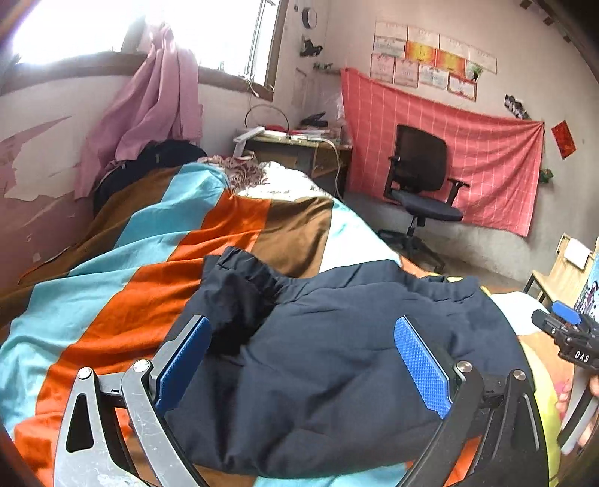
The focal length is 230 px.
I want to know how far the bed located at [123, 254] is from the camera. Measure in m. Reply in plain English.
Along the camera's viewing axis, the bed located at [123, 254] is 0.316m out.
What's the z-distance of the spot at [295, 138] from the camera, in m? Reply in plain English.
The spot at [295, 138] sits 0.894m from the camera.
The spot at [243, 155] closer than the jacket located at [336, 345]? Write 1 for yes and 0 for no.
0
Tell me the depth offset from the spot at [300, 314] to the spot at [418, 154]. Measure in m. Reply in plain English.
Taking the spot at [300, 314] as the reference, the spot at [418, 154] is farther away by 1.192m.
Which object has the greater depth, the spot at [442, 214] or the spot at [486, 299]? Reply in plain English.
Checking the spot at [442, 214] against the spot at [486, 299], the farther from the camera turns out to be the spot at [442, 214].
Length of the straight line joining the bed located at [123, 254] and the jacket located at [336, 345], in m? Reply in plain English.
The 3D distance between the bed located at [123, 254] and the jacket located at [336, 345] comes to 0.371m.
